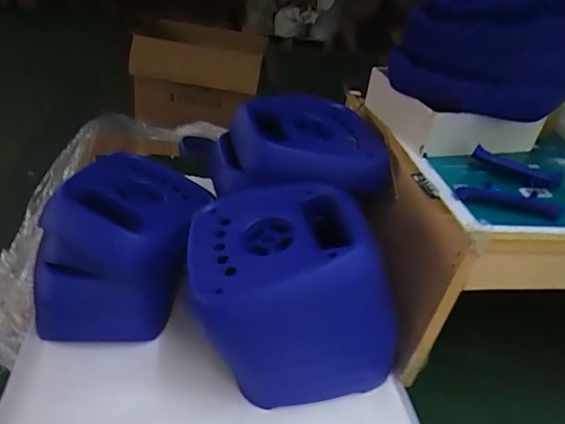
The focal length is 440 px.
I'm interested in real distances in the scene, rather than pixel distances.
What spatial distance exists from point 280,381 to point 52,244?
26.6 cm

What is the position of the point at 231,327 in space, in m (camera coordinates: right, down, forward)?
(-0.045, 0.102, 0.390)

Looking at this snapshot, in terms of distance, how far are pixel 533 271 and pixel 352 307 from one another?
16.3 centimetres

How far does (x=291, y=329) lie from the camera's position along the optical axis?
39.6 centimetres

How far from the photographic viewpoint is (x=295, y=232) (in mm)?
424

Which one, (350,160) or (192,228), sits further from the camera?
(350,160)

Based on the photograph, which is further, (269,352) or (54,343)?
(54,343)

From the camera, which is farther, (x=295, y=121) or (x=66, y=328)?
(x=295, y=121)

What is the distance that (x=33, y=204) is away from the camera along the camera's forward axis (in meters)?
1.45

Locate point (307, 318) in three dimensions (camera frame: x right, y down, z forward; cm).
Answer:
(2.2, 9.3, 39.0)

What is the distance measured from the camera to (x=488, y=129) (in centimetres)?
51.4

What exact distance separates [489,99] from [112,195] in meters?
0.40

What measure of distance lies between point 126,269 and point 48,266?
0.08 meters

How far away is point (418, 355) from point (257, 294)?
0.20 m

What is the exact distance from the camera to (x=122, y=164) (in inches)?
20.84

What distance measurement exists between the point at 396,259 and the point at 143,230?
0.29 metres

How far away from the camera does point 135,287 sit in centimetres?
44.7

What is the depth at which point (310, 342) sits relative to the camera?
40.8 centimetres

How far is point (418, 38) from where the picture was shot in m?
0.45

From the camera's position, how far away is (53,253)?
17.27 inches

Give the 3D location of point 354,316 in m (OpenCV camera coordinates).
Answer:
(0.063, 0.093, 0.399)

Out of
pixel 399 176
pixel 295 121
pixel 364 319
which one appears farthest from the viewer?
pixel 295 121

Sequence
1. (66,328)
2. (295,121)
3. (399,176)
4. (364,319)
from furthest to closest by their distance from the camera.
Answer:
1. (295,121)
2. (399,176)
3. (66,328)
4. (364,319)
